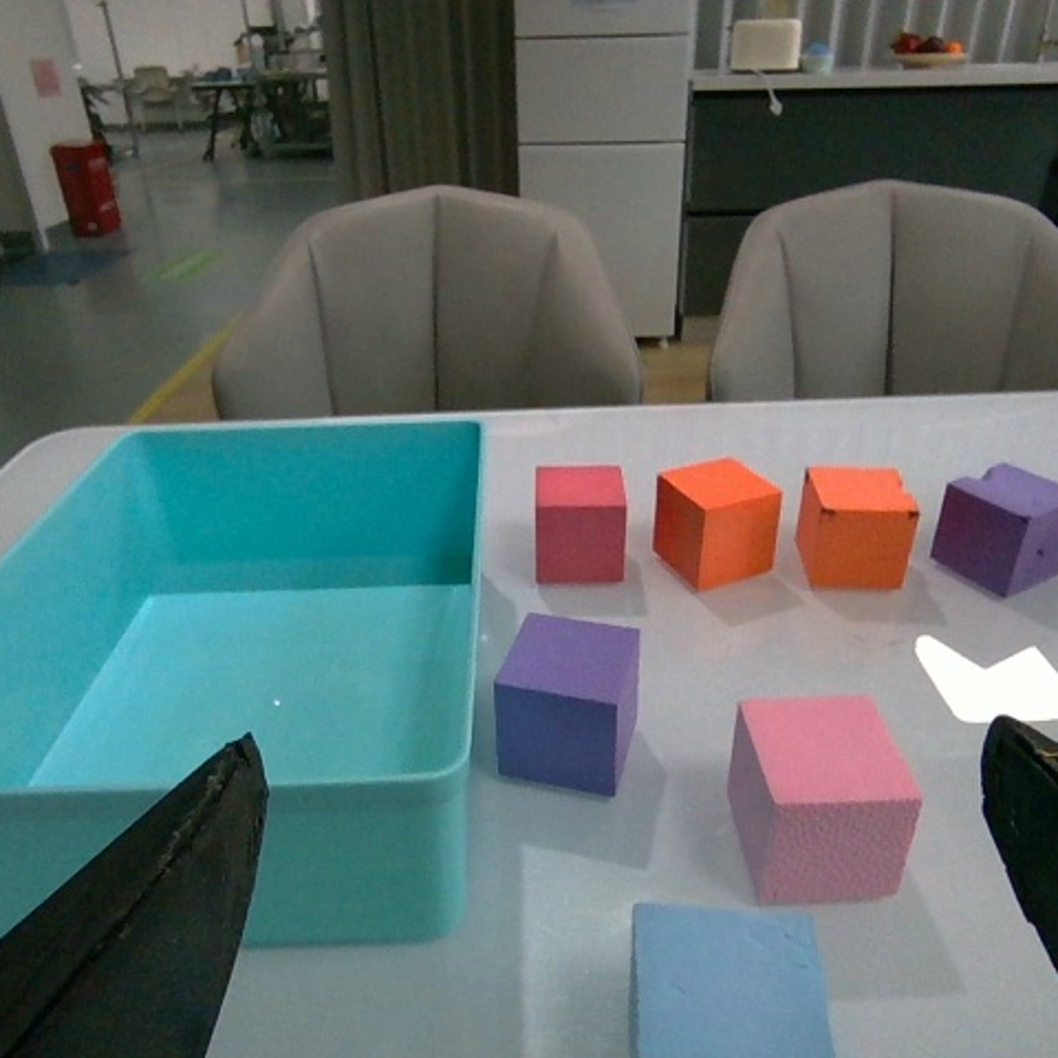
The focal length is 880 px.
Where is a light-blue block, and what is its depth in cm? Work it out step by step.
Pixel: (730, 984)
Edge pixels: (631, 979), (825, 979)
Size in the image = 825 − 631 = 194 px
Real size ≈ 6.1 cm
Depth = focal length × real size ÷ size in the image = 880 × 6.1 ÷ 194 = 27.7 cm
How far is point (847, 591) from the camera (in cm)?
57.3
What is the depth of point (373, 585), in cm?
58.7
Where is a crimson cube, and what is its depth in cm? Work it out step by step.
Pixel: (580, 523)
Edge pixels: (581, 466), (581, 583)
Size in the image = 583 − 466 = 117 px
Real size ≈ 7.8 cm
Depth = focal length × real size ÷ size in the image = 880 × 7.8 ÷ 117 = 58.7 cm
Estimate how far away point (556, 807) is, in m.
0.423
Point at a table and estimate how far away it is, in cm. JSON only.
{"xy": [1050, 607], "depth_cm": 55.0}
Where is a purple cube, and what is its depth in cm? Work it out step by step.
Pixel: (565, 702)
Edge pixels: (552, 785), (577, 619)
Size in the image = √((577 − 552)² + (785 − 619)²) = 168 px
Real size ≈ 8.1 cm
Depth = focal length × real size ÷ size in the image = 880 × 8.1 ÷ 168 = 42.4 cm
